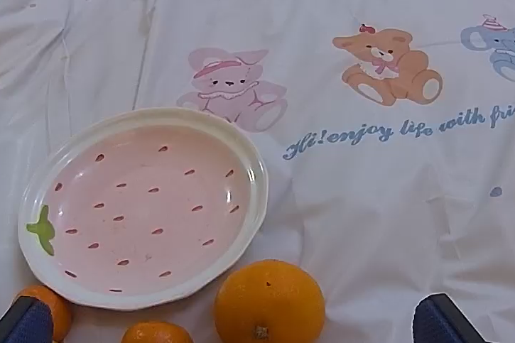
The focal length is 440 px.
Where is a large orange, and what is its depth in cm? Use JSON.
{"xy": [269, 309], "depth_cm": 22.8}
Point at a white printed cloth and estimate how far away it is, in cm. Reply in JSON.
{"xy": [470, 114], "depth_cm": 35.8}
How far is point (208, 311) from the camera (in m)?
0.276
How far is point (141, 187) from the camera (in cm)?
36.8
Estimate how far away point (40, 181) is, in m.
0.350
